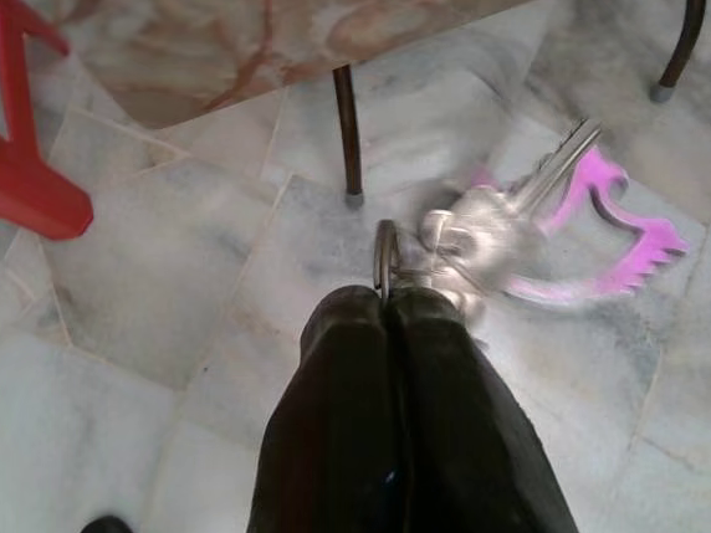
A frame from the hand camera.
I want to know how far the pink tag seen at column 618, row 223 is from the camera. Around 701 millimeters.
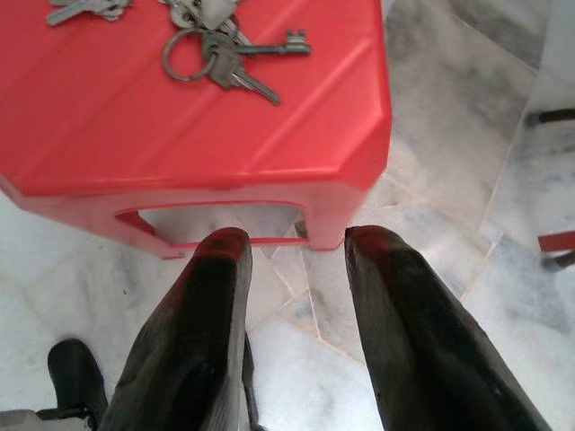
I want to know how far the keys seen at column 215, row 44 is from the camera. Around 216 millimeters.
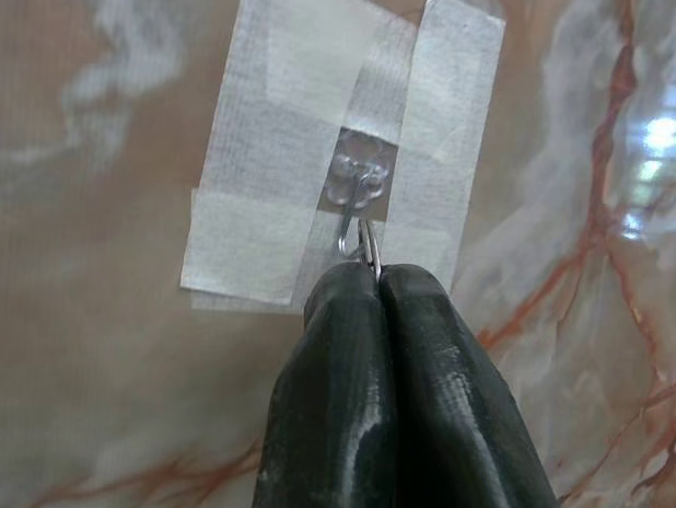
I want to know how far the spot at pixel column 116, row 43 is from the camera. Around 91 millimeters.
